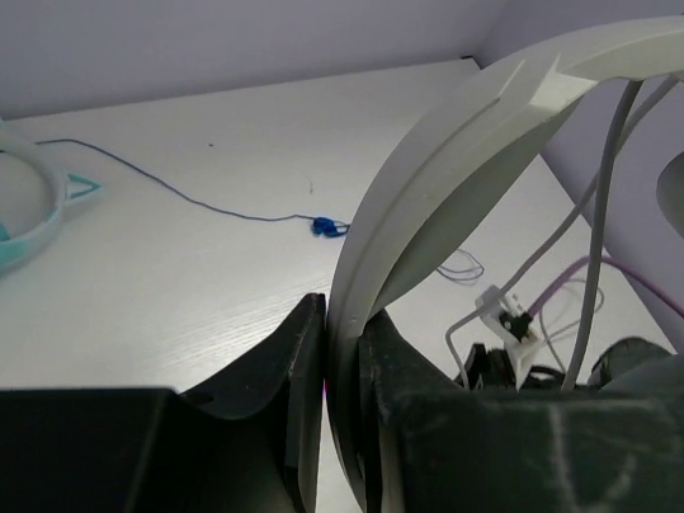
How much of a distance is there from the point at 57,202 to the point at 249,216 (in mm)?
212

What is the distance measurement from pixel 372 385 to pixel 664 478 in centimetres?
5.3

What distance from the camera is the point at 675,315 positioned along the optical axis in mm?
773

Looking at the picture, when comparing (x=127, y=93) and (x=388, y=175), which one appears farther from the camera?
(x=127, y=93)

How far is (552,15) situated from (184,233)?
685 millimetres

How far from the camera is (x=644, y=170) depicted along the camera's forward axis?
75.3 centimetres

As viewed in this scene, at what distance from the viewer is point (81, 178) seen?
0.57 meters

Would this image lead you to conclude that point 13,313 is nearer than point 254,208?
Yes

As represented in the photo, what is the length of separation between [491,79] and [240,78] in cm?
68.4

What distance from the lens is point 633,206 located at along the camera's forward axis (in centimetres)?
78.3

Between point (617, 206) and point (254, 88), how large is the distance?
61.7 centimetres

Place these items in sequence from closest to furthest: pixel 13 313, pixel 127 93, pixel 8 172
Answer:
pixel 13 313 < pixel 8 172 < pixel 127 93

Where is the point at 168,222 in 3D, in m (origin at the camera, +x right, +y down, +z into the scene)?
(-0.208, -0.040, 0.602)

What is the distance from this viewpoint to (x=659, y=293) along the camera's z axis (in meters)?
0.77

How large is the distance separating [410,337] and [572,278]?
31.9cm

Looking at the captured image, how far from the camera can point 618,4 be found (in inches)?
27.97

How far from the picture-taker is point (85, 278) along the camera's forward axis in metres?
0.54

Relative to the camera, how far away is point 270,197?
0.66 meters

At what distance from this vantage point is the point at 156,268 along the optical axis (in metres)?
0.57

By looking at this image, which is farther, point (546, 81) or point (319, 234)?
point (319, 234)

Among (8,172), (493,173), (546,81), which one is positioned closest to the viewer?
(546,81)

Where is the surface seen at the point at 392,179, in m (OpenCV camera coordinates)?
(0.011, -0.017, 0.106)

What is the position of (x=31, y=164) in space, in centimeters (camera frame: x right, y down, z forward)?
(-35.4, -10.5, 57.3)
